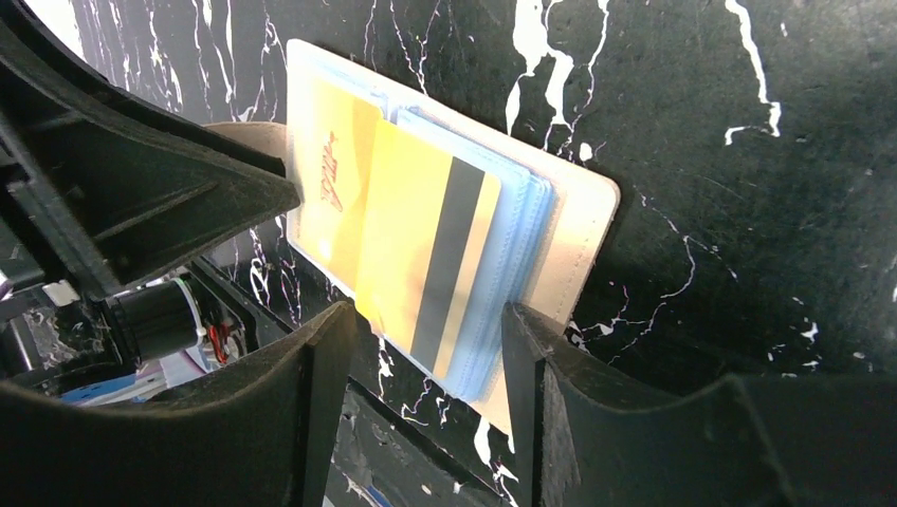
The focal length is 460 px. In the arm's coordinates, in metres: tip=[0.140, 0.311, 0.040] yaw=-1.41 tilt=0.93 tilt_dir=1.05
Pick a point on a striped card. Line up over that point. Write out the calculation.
Striped card: pixel (429, 243)
Spot straight below the gripper: (460, 297)
Offset right in the picture ~ -0.014 m
Offset up in the picture ~ 0.016 m
Picture right, in the arm's axes = (cos(yaw), sin(yaw)) = (cos(-1.41), sin(-1.41)) = (0.160, -0.987)
Picture up, in the arm's axes = (-sin(yaw), cos(yaw)) = (0.987, 0.160)
Move = offset right * picture right + offset up * picture up = -0.014 * (0.160, -0.987) + 0.016 * (0.987, 0.160) = (0.014, 0.016) m
Target = tip + move = (0.140, 0.311) + (0.014, 0.016) = (0.154, 0.327) m
Length of the move = sqrt(0.014**2 + 0.016**2) = 0.021 m
Already lined up (within 0.02 m)? 0.021 >= 0.02, so no
